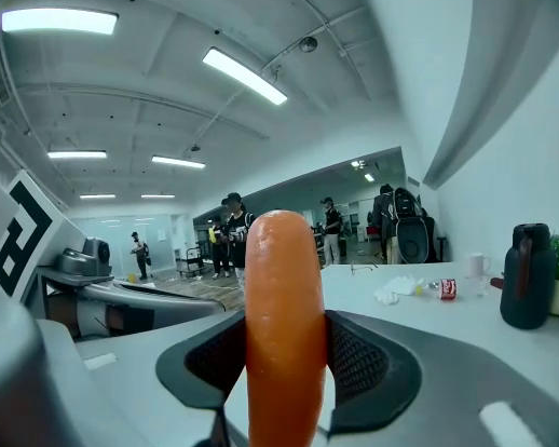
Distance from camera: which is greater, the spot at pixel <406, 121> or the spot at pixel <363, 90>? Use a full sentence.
Looking at the spot at pixel <406, 121> and the spot at pixel <363, 90>, the one further back is the spot at pixel <363, 90>.
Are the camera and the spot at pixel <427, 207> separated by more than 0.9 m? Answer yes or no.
Yes
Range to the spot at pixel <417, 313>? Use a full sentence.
From where the picture was taken, the spot at pixel <417, 313> is about 0.32 m away.
